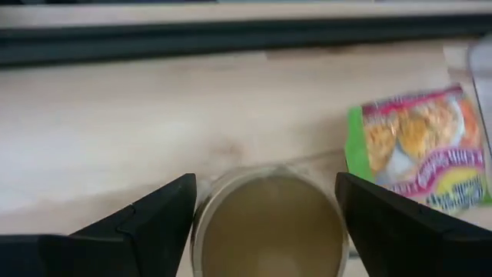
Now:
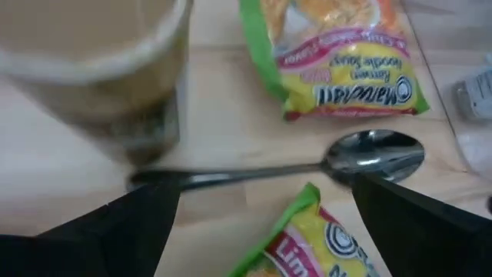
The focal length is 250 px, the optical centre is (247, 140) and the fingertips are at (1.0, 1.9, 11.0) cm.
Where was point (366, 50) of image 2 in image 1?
[454, 177]
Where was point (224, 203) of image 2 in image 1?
out of view
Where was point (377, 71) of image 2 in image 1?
[462, 197]
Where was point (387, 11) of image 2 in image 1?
[468, 118]
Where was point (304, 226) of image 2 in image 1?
out of view
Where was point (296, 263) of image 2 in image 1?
out of view
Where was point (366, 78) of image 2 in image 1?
[454, 208]
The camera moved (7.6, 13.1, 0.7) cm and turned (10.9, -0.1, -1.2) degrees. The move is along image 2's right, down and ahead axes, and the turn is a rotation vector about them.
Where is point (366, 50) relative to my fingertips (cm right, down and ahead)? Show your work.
In image 1: (454, 177)
Lens distortion: small
Without the rotation = (454, 177) rotated by (-10.9, 0.1, 1.2) degrees = (464, 232)
Disparity in y = 232 - 50 = 182 px
Pixels from centre = 232 - 140 = 92 px
Depth = (focal length * move down - pixels from centre * move ahead) / disparity = (250 * 13.1 - 92 * 0.7) / 182 = (3275 - 64.4) / 182 = 3210.6 / 182 = 17.6 cm
Right of the camera = (x - centre x) * depth / focal length = (366 - 247) * 17.6 / 250 = 8.4 cm
Down from the camera = (y - centre y) * depth / focal length = (50 - 140) * 17.6 / 250 = -6.3 cm
From the fingertips = (right, down, depth) - fingertips = (8.4, -6.3, 17.6) - (1.0, 1.9, 11.0) = (7.4, -8.2, 6.6) cm
Is that point where the fingertips would close? no
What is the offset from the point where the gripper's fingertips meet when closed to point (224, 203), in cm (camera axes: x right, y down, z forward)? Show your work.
In image 1: out of view, so can't triangulate
Estimated depth ≈ 16.4 cm
Right of the camera = (x - centre x) * depth / focal length = (224 - 247) * 16.4 / 250 = -1.5 cm
Down from the camera = (y - centre y) * depth / focal length = (203 - 140) * 16.4 / 250 = 4.1 cm
From the fingertips = (right, down, depth) - fingertips = (-1.5, 4.1, 16.4) - (1.0, 1.9, 11.0) = (-2.5, 2.2, 5.4) cm
Is that point where the fingertips would close? no
